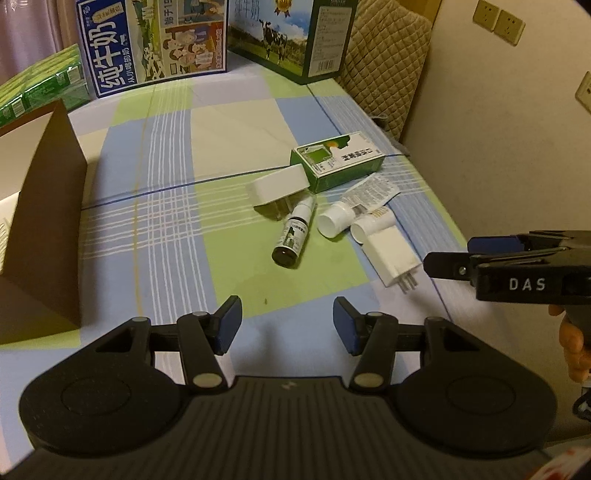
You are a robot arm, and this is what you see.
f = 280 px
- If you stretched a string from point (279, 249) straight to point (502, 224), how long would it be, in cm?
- approx. 76.6 centimetres
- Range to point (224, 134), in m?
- approx. 0.371 metres
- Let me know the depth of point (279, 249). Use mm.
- approx. 254 millimetres
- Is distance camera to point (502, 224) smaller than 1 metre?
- yes
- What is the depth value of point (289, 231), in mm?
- approx. 262 millimetres
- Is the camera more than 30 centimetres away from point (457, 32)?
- yes
